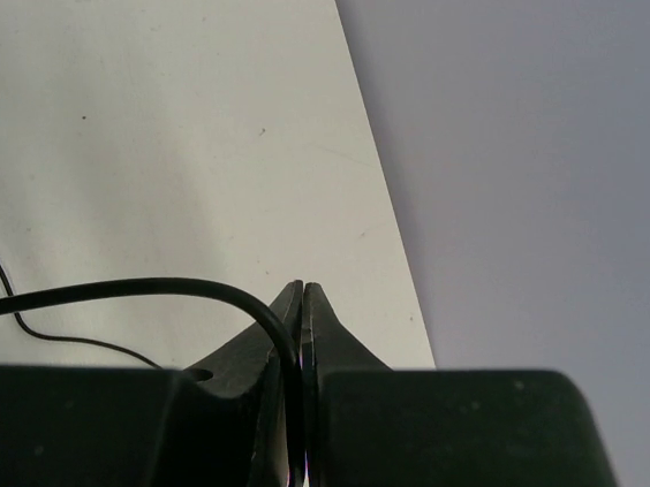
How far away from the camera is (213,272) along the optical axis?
425 mm

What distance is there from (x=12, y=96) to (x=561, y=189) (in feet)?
1.603

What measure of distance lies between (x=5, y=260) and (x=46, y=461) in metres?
0.364

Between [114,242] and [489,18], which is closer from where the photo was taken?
[114,242]

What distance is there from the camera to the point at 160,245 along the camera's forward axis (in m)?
0.396

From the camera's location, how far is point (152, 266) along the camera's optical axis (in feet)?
1.279

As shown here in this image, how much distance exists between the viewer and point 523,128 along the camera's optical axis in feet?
1.502

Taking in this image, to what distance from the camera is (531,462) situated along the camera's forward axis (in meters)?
0.031

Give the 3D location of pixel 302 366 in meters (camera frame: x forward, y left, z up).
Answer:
(0.085, 0.004, -0.023)

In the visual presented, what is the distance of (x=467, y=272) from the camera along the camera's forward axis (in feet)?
1.796

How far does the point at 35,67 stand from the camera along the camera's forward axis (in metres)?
0.352

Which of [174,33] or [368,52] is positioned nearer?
[174,33]

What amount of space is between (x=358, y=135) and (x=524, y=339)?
0.313 m

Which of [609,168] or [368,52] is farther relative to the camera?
[368,52]

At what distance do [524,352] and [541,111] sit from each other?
267mm

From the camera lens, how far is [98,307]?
35.9 centimetres

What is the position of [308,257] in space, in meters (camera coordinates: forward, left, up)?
(0.496, 0.018, -0.015)
